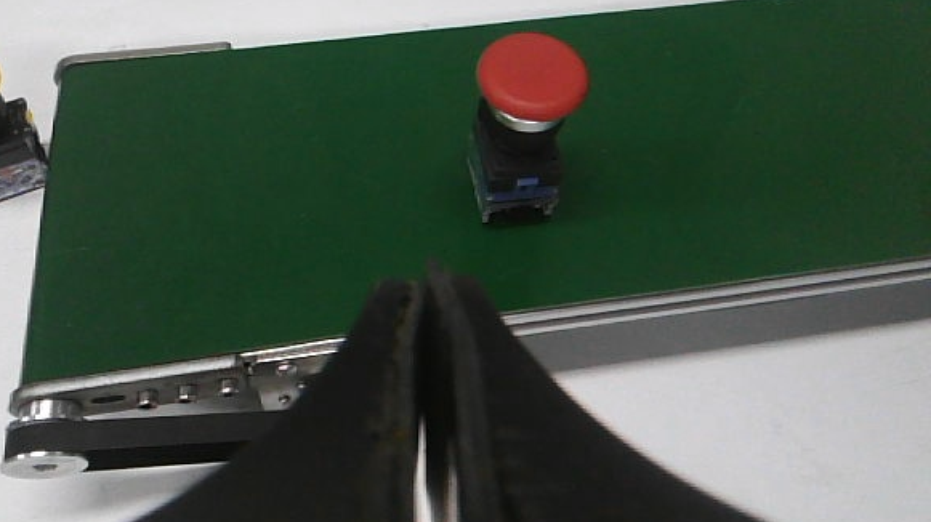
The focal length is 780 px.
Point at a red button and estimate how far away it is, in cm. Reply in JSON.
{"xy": [534, 77], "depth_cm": 26.4}
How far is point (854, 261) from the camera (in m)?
0.316
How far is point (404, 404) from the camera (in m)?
0.082
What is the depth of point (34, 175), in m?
0.393
